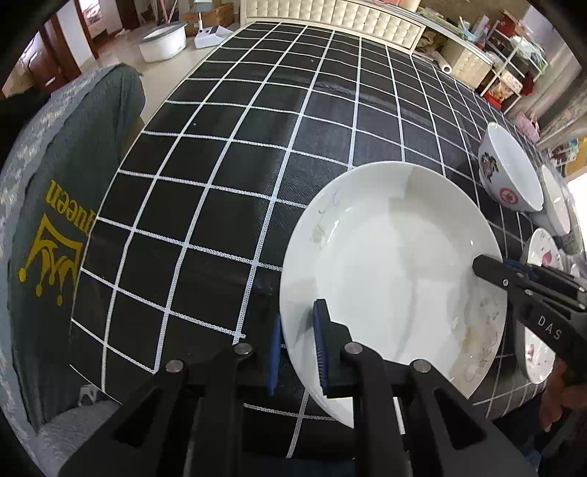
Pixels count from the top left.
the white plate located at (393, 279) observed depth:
14 cm
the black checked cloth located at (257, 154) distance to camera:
16 cm
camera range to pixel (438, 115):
21 cm
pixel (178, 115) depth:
17 cm
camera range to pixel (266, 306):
13 cm
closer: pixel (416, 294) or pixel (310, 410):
pixel (310, 410)
